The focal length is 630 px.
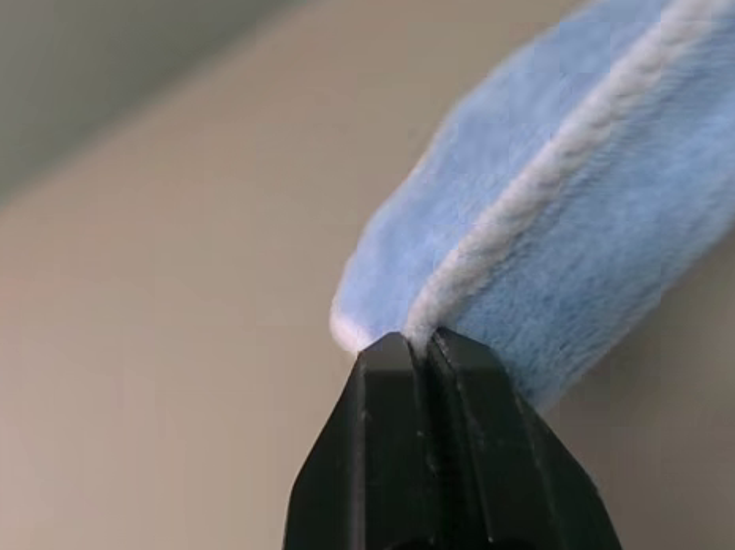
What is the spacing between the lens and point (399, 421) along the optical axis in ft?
0.23

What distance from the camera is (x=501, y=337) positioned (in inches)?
3.79

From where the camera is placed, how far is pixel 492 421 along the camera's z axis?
71mm

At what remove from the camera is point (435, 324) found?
9.1cm

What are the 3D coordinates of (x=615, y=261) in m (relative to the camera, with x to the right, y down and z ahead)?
(0.039, -0.002, 0.099)

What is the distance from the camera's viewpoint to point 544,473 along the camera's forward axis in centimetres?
6.5

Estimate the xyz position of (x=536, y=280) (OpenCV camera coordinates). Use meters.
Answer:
(0.026, 0.001, 0.097)

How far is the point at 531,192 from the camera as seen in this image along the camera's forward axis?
9.5 cm

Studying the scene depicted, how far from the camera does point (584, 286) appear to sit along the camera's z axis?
0.323 feet

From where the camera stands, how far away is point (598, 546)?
60 mm

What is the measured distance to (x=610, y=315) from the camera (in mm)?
103
